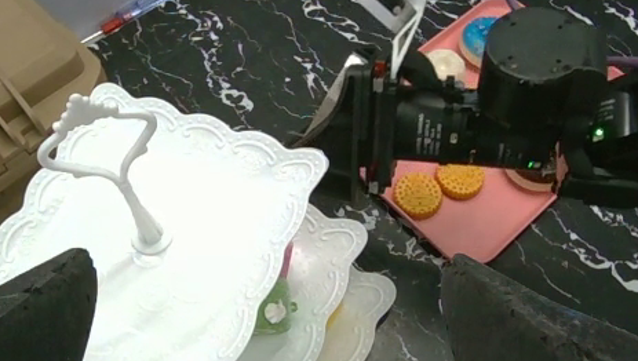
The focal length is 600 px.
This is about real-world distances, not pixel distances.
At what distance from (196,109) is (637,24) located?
53.3 centimetres

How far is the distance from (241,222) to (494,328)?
8.16 inches

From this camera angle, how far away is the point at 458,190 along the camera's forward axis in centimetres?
60.3

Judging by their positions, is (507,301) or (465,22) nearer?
(507,301)

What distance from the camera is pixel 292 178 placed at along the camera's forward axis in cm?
31.8

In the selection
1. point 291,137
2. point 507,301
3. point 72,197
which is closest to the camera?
point 507,301

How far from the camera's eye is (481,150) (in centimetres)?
42.6

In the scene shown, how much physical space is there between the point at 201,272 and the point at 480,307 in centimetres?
19.9

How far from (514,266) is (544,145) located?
202mm

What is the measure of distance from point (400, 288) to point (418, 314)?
0.029 meters

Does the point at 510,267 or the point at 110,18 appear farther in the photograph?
the point at 110,18

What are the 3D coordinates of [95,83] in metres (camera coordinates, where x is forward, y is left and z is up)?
(0.442, 0.170, 0.074)

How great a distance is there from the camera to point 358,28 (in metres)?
0.720

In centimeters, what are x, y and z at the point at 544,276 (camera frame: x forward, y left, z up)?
(57.7, -21.3, -9.1)

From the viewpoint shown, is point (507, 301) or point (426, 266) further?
point (426, 266)

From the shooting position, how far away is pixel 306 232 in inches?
17.30

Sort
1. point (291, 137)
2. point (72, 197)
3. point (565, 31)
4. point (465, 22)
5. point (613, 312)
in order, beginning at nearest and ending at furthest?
point (72, 197), point (565, 31), point (613, 312), point (291, 137), point (465, 22)

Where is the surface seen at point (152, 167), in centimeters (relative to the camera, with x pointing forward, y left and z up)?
(32.8, 9.4, 0.7)

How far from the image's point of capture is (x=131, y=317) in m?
0.287

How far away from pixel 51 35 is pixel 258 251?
0.257m

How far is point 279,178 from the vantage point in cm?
32.0

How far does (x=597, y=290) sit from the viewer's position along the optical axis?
0.572 m

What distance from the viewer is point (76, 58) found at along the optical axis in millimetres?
434
